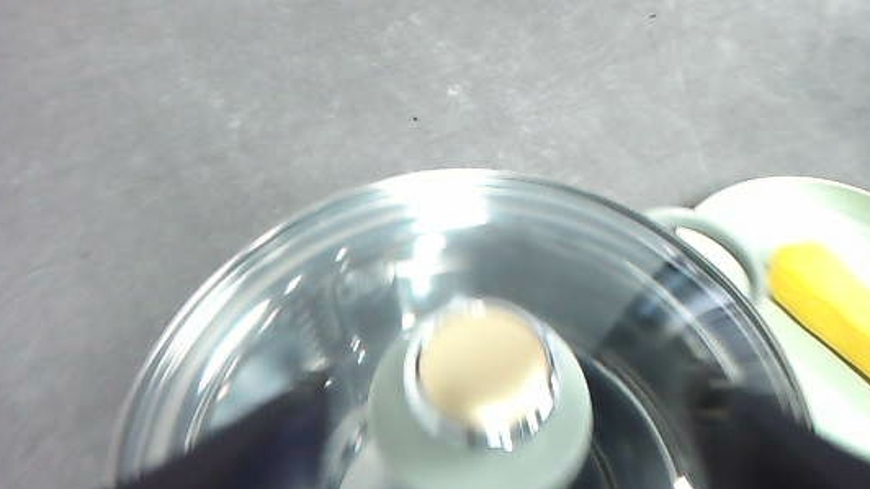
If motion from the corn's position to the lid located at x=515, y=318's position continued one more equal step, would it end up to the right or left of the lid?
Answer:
left
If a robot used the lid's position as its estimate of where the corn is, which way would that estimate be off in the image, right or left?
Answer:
left
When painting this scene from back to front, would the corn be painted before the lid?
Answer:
yes
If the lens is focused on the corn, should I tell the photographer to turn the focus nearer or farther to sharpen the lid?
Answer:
nearer
